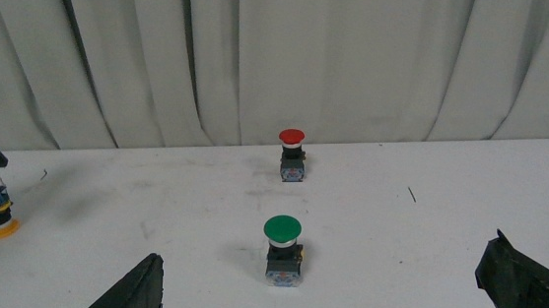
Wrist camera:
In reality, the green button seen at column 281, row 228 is 3.7 centimeters wide.
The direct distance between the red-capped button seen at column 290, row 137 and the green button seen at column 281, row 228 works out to 21.0 centimeters.
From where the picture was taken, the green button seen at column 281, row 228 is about 39.4 centimeters away.
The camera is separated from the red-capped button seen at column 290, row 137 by 57.5 centimeters.
